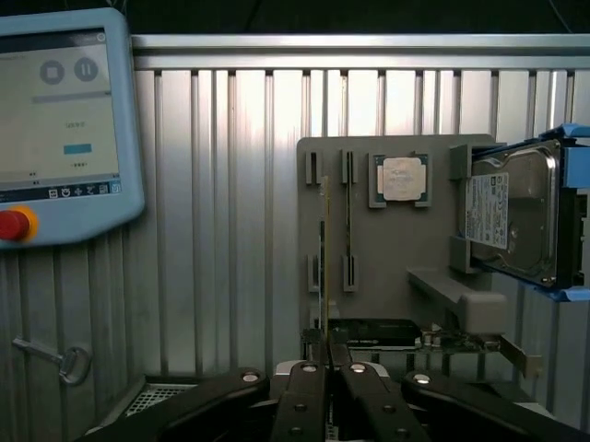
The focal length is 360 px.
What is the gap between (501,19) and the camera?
1.18 metres

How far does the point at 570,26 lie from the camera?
122.3 cm

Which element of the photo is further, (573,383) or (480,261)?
(573,383)

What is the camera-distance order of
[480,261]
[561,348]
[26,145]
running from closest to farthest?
[480,261], [26,145], [561,348]

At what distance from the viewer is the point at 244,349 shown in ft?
1.32

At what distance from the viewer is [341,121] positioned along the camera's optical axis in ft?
1.27

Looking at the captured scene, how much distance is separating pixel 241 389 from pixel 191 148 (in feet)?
1.11

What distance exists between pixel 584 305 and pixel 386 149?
28.1 cm

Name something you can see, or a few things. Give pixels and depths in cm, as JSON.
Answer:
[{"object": "silver hard drive", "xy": [512, 212], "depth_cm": 28.1}]

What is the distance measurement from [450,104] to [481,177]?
102 mm

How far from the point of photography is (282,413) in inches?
3.21

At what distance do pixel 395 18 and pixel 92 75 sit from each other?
3.534 ft

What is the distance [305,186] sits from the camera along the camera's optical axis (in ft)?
1.27

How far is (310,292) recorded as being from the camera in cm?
39.2

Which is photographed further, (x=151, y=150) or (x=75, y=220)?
(x=151, y=150)

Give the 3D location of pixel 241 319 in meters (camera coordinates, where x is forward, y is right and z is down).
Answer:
(0.402, -0.059, 0.104)

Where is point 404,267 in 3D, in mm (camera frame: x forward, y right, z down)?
(388, 118, 45)

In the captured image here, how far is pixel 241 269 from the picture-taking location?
0.40 m
